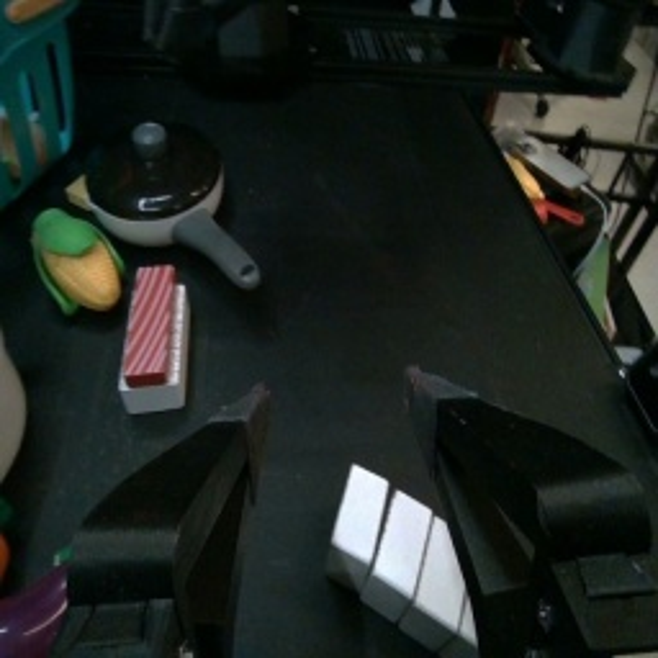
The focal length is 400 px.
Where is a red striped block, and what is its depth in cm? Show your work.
Position in the image: (152, 307)
Edge pixels: (129, 324), (170, 327)
Apparent span = √((170 - 129)² + (327 - 324)²) = 41 px
True span ≈ 2.6 cm
Depth = focal length · true span / apparent span = 400 · 2.6 / 41 = 25.4 cm
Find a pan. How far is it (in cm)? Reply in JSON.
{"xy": [176, 204], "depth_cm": 30.8}
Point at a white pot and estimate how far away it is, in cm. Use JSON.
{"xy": [11, 397], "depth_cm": 22.6}
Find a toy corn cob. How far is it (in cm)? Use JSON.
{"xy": [78, 266], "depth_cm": 27.3}
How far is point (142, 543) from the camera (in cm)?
7.0
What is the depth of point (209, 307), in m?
0.308
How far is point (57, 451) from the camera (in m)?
0.242
